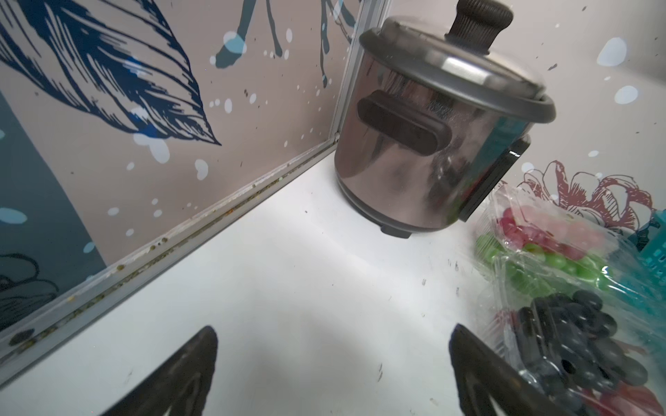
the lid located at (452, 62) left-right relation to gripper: right
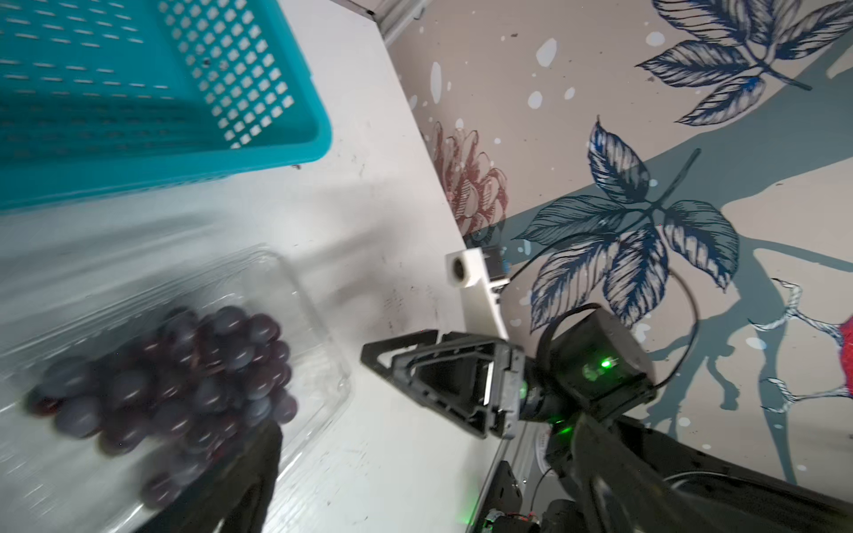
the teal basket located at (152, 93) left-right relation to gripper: left
